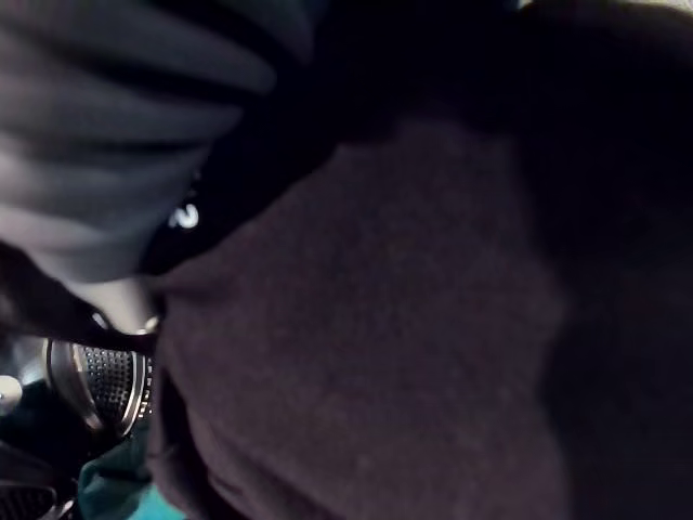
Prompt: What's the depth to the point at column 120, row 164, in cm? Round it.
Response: approx. 6 cm

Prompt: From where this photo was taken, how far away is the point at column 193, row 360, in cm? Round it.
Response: approx. 11 cm

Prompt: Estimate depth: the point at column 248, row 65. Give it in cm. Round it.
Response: approx. 7 cm

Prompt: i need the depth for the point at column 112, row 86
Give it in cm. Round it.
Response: approx. 7 cm

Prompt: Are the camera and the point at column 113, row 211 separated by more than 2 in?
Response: yes

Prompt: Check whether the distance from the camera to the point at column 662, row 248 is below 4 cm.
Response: no

